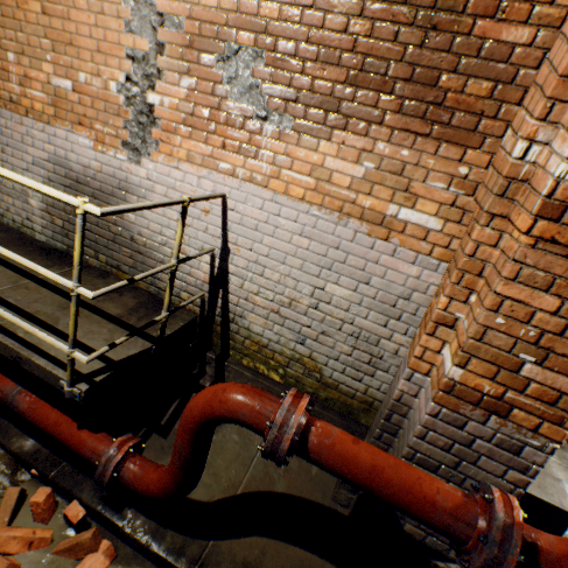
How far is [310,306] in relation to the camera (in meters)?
3.18

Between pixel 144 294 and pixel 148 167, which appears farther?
pixel 144 294

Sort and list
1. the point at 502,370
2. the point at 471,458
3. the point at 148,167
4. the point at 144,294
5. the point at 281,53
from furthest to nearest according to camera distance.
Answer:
1. the point at 144,294
2. the point at 148,167
3. the point at 281,53
4. the point at 471,458
5. the point at 502,370

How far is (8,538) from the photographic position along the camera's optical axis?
2.26 meters

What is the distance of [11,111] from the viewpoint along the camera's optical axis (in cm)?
366

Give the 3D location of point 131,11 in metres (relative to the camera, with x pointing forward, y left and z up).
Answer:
(2.80, 1.20, 2.13)

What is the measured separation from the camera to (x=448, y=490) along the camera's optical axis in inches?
70.9

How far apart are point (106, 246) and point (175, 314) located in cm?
109

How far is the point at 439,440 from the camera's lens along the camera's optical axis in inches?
94.2

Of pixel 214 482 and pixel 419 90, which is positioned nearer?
pixel 419 90

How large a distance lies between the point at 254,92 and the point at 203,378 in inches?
100

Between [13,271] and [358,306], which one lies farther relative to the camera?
[13,271]

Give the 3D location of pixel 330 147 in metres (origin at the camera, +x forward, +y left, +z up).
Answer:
(2.72, -0.33, 0.99)

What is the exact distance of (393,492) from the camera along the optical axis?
1.79 meters

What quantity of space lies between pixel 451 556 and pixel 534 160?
252 centimetres

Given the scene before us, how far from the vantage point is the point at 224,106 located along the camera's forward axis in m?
2.88

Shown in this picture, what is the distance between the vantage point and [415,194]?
2641 mm

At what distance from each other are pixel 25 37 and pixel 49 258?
2.09 metres

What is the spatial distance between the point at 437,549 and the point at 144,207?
2.95 meters

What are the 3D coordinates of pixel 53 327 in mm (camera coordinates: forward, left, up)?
(2823, 1829, -339)

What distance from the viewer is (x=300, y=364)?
339cm

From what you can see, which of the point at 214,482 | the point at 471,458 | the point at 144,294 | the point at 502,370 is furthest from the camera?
the point at 144,294

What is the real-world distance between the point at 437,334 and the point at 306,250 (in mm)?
1151
